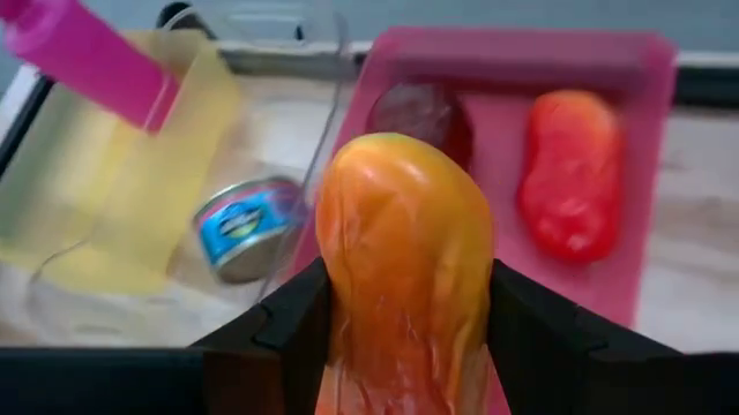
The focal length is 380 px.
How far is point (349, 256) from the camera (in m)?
0.09
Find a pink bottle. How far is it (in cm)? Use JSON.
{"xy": [88, 58], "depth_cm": 33.0}
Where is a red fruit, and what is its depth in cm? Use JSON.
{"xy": [573, 173], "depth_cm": 21.5}
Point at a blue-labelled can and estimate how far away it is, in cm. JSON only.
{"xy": [241, 225], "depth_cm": 24.5}
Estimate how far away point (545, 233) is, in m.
0.22
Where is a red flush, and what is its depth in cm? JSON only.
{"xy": [403, 259], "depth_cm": 8.4}
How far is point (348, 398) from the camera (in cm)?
9.2
